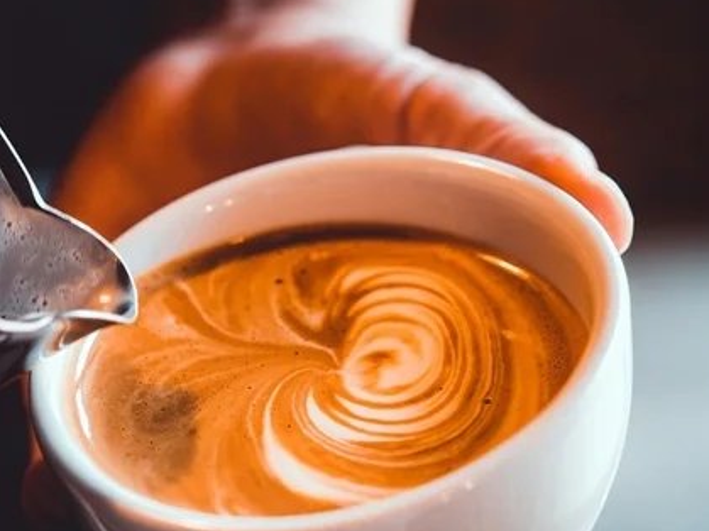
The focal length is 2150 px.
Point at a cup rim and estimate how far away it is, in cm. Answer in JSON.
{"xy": [418, 496], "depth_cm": 33.4}
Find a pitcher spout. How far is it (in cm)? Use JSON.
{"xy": [88, 288], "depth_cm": 37.0}
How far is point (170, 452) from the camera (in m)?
0.376
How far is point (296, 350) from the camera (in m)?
0.400
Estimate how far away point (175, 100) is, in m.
0.530
